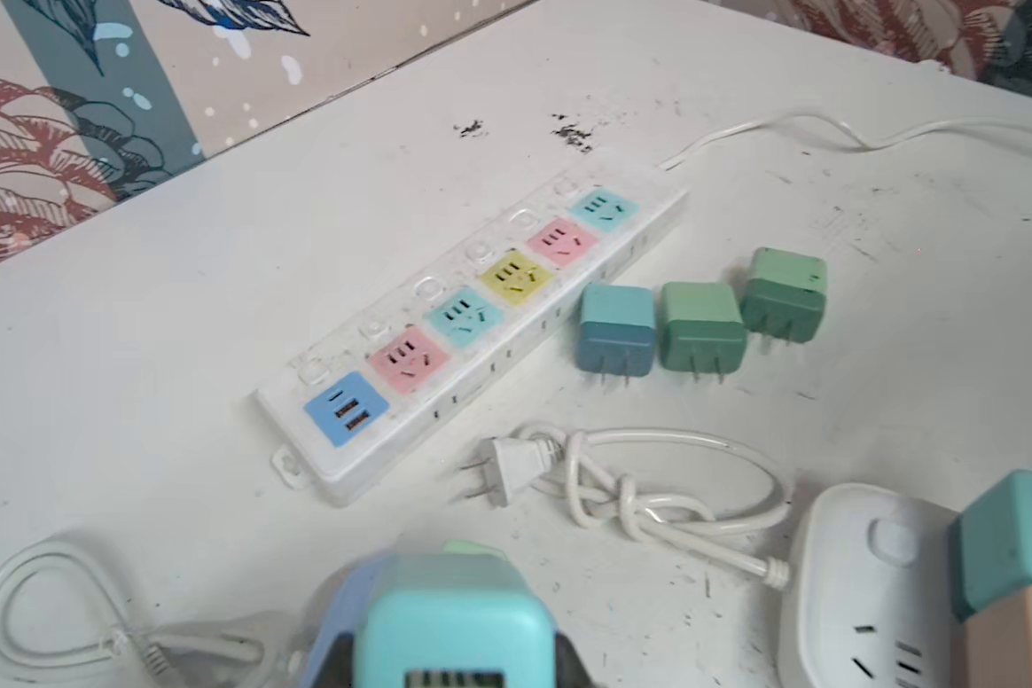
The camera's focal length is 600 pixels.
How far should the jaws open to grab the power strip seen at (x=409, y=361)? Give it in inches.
~3.1 in

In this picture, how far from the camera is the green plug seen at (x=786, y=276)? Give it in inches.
~13.7 in

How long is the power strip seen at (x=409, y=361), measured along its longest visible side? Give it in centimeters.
~30.9 cm

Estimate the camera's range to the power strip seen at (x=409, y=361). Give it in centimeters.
~32.9 cm

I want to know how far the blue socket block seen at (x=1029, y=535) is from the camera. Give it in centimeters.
~19.7 cm

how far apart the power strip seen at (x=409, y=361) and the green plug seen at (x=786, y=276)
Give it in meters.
~0.224 m

